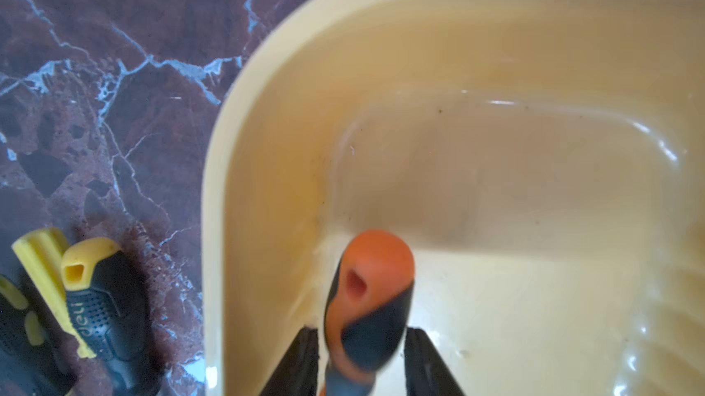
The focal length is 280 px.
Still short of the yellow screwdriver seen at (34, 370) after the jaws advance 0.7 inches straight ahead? Yes
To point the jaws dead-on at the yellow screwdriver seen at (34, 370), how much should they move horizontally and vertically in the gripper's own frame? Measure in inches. Left by 7.4 inches and down by 2.9 inches
